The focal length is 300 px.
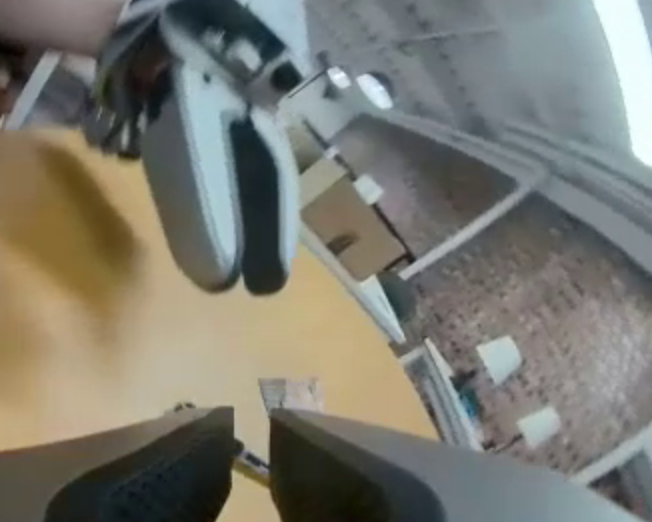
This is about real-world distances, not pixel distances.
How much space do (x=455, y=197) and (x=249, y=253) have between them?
11.793ft

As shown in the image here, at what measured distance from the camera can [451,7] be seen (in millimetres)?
2386

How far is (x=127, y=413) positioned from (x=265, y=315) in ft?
0.600

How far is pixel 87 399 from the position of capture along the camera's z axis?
0.332ft

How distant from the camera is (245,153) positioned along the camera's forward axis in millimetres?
158

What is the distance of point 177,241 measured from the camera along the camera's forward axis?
4.45 inches

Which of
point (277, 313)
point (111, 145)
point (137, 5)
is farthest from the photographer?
point (277, 313)

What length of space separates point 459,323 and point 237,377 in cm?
254.3

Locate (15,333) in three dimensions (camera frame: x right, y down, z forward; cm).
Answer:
(-13.0, 3.3, 8.5)

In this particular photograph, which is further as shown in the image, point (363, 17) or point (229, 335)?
point (363, 17)

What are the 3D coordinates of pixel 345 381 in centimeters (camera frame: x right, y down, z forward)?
(2.7, 15.0, 36.9)

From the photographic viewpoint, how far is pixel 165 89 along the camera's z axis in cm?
11.1

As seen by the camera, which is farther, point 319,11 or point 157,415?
point 319,11

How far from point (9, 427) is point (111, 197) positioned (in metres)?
0.180

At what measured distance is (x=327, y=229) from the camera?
25.34 inches

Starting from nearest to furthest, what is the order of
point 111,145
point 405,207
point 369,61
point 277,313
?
point 111,145 → point 277,313 → point 405,207 → point 369,61

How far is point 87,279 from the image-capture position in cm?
13.6

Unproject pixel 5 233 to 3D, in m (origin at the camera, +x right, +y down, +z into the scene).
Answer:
(-0.161, -0.014, 0.099)

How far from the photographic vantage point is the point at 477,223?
115.01 inches

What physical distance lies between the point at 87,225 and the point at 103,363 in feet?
0.319

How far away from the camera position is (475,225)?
2.918 m

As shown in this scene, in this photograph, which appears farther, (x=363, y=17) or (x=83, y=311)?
(x=363, y=17)

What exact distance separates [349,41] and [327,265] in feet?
17.955
